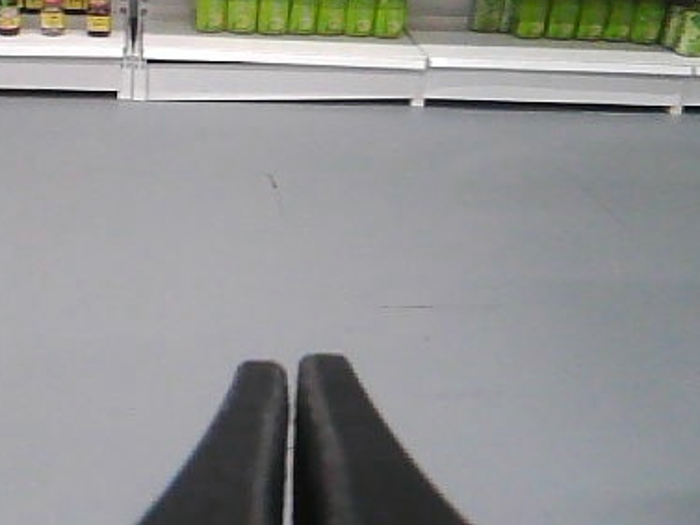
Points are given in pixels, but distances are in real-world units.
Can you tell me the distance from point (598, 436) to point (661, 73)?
5.933 feet

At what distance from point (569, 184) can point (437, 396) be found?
1076 mm

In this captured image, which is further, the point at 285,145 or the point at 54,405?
the point at 285,145

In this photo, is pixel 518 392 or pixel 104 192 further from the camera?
pixel 104 192

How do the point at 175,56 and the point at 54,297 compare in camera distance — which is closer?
the point at 54,297

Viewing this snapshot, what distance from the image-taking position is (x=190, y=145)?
2.48 meters

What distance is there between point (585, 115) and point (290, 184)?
1191 mm

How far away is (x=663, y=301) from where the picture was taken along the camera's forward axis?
79.89 inches

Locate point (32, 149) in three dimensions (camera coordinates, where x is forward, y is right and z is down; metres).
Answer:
(2.351, -0.830, -0.295)

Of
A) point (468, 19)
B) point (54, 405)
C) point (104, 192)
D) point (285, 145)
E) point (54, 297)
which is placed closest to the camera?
point (54, 405)

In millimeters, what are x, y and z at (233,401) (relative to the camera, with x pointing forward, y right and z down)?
(121, -15, 18)

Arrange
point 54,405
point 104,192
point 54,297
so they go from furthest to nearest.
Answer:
point 104,192 > point 54,297 > point 54,405

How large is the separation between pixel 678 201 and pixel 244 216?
46.30 inches

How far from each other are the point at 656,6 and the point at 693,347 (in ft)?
5.58

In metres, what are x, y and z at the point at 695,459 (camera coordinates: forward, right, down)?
(1.584, 0.562, 0.319)

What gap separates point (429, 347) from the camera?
5.808 ft

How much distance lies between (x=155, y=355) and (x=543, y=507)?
70.0cm

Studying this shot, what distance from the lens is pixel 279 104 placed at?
283.0cm

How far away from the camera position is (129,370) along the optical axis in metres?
1.60

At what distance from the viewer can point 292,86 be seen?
2.83 meters

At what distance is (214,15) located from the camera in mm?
2869

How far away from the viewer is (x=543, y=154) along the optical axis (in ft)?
8.84

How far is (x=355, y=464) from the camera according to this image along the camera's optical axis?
0.331ft
